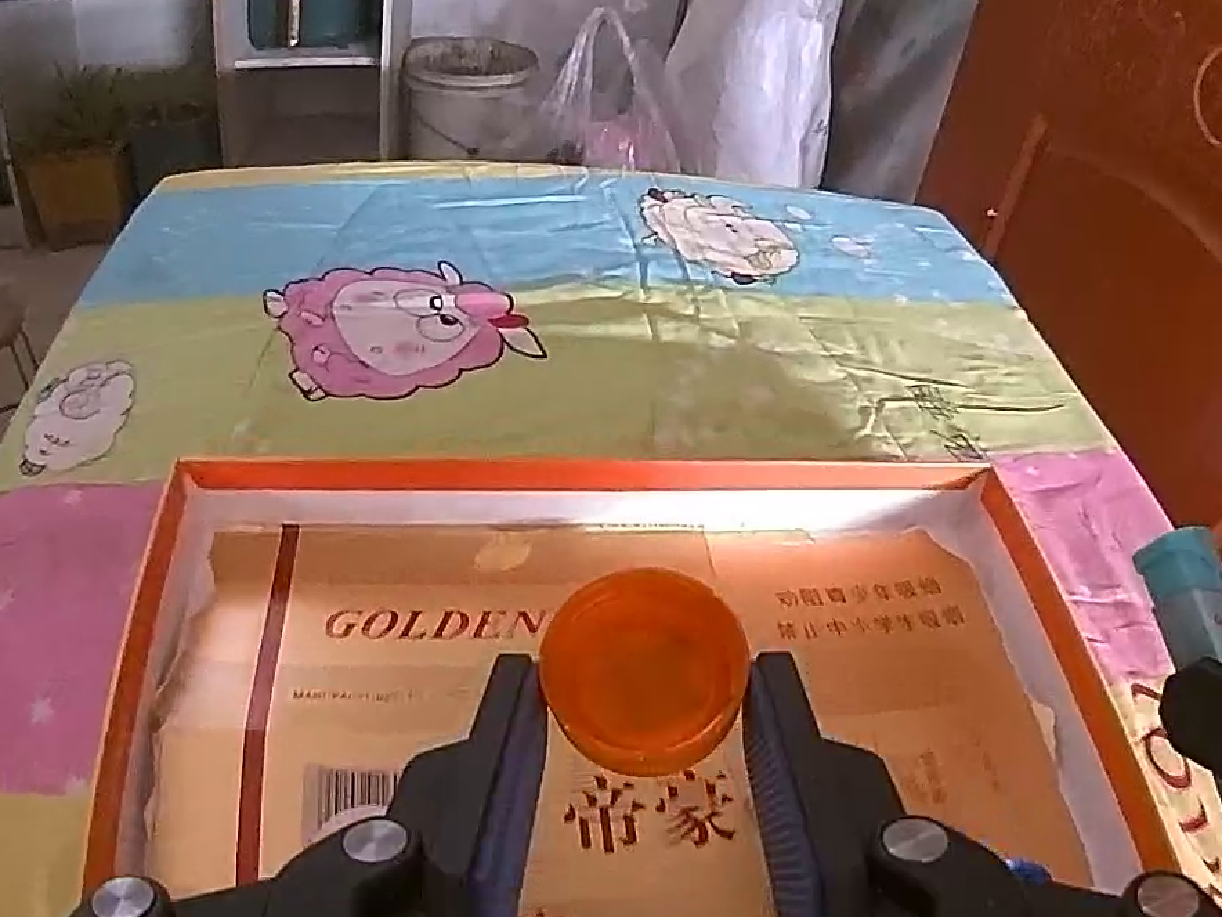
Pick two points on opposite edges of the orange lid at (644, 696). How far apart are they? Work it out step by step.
Actual size ~ 3.1 cm
Edge pixels: (644, 569), (644, 775)
Size in pixels = 775 - 569 = 206 px
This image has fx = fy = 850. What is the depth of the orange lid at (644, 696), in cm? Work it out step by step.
Distance from the camera = focal length * actual size / size in pixels = 850 * 3.1 / 206 = 12.8 cm
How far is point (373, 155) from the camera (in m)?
1.609
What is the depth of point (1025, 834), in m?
0.233
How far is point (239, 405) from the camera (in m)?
0.322
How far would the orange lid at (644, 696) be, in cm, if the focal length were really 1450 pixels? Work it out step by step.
Distance from the camera = focal length * actual size / size in pixels = 1450 * 3.1 / 206 = 21.8 cm
